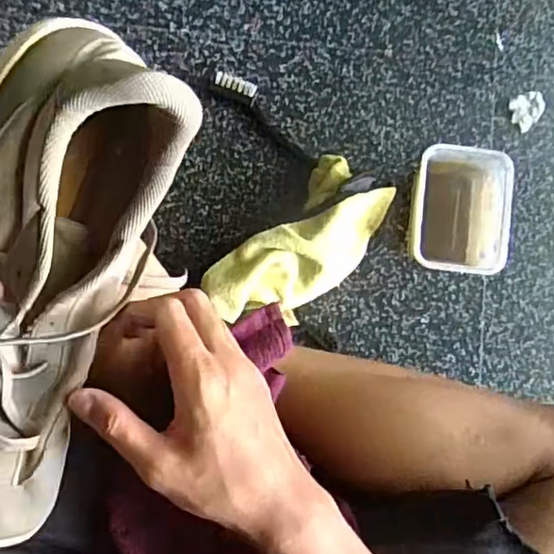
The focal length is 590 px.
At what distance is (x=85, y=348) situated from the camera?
13.28 inches

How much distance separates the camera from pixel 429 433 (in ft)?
1.39

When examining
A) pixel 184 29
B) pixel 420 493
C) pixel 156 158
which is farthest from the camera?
pixel 184 29

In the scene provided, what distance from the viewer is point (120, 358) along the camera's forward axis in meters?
0.37

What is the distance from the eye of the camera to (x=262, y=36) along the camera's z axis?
554 millimetres

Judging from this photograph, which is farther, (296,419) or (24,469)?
(296,419)

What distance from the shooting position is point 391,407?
43.6cm

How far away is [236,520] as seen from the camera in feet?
1.03

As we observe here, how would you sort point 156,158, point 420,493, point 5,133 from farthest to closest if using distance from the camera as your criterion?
point 420,493 > point 156,158 > point 5,133

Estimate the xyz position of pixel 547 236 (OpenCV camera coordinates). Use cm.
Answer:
(33.5, -5.1, 74.3)

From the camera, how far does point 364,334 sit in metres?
0.55

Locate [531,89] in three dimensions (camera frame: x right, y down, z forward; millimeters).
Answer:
(316, -233, 744)

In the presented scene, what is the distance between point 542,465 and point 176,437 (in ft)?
0.86

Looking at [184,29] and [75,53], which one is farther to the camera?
[184,29]

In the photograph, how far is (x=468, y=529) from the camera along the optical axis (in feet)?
1.27

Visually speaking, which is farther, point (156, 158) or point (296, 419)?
point (296, 419)

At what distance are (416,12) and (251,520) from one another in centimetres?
48.6

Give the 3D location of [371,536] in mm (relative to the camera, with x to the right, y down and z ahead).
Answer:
(67, 184, 421)

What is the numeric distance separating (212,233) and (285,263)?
0.09m

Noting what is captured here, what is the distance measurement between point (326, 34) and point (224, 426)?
40.2 centimetres

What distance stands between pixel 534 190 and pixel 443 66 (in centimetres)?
25.1

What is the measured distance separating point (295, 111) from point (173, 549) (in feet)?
1.26

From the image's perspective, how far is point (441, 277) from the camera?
564 mm
